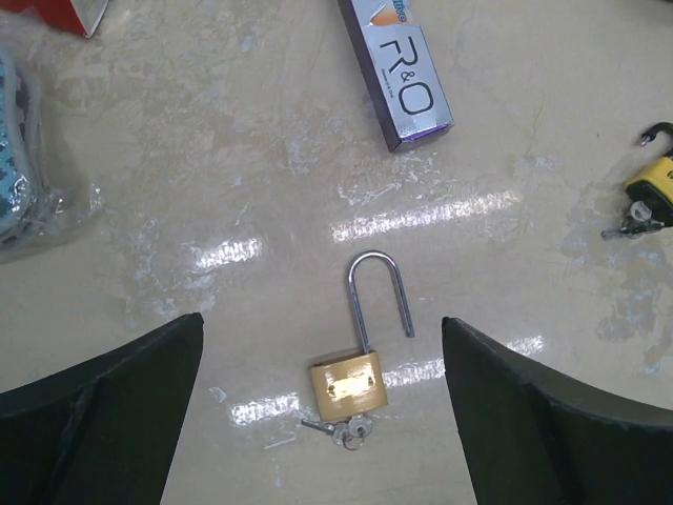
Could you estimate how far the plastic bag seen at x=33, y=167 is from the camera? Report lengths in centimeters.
~29.1 cm

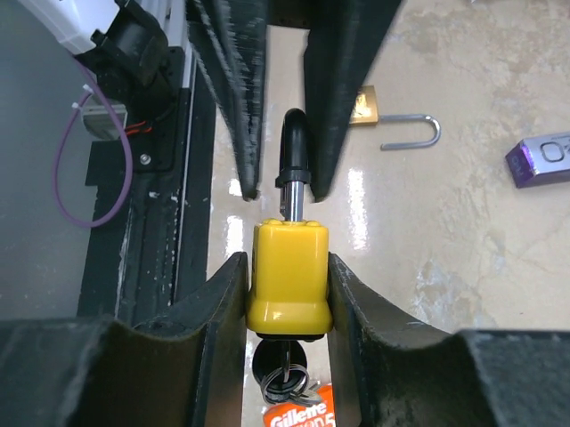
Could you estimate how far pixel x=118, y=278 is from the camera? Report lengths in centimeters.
~41.6 cm

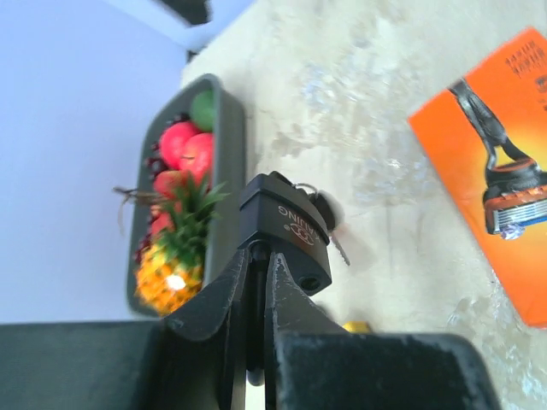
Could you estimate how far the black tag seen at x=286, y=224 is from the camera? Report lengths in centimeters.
~16.3 cm

